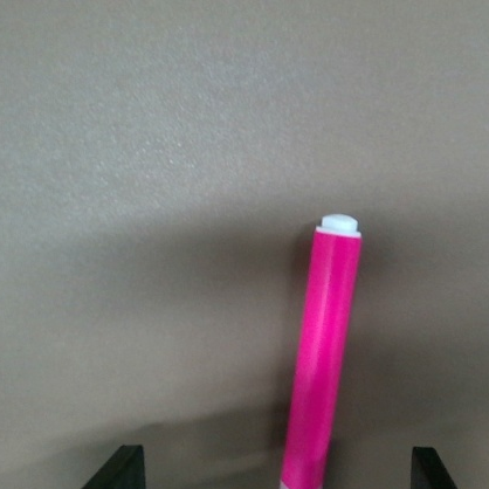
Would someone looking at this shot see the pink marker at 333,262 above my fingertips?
Yes.

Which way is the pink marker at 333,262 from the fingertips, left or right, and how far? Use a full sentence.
To be in line with the pink marker at 333,262, the fingertips should slide 0.018 m to the right.

